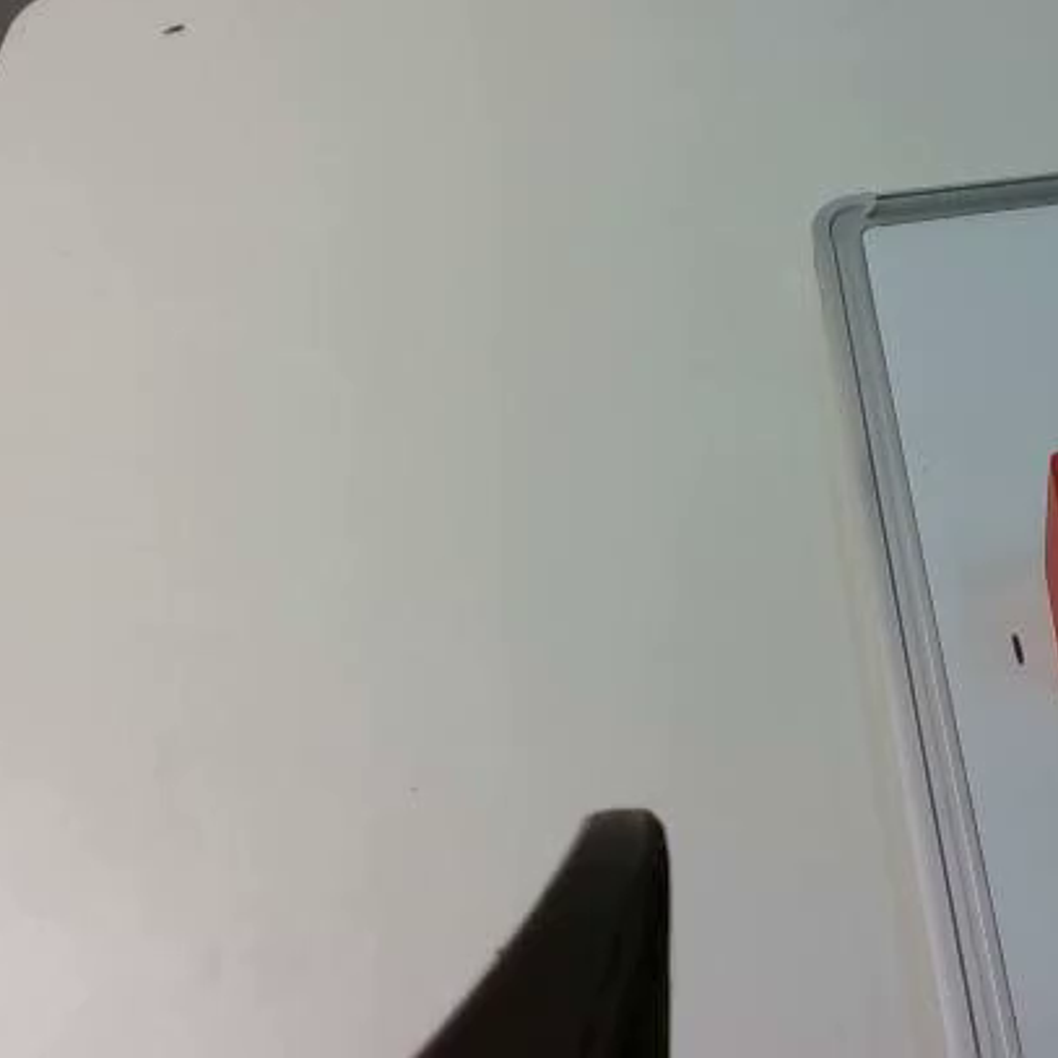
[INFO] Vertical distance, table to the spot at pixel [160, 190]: 0.0 centimetres
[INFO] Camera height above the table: 39.0 centimetres
